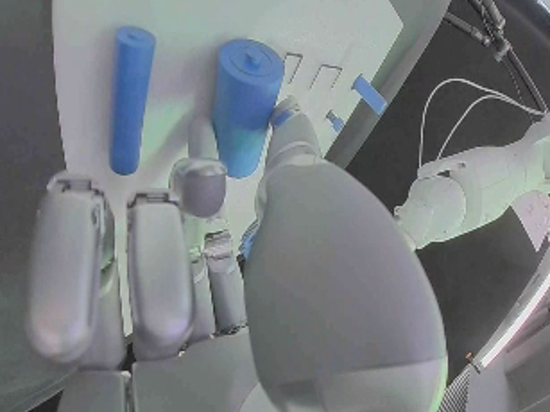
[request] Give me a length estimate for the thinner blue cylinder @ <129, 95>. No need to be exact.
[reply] About 0.05 m.
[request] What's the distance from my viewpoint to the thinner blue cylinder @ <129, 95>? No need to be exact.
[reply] About 0.08 m.
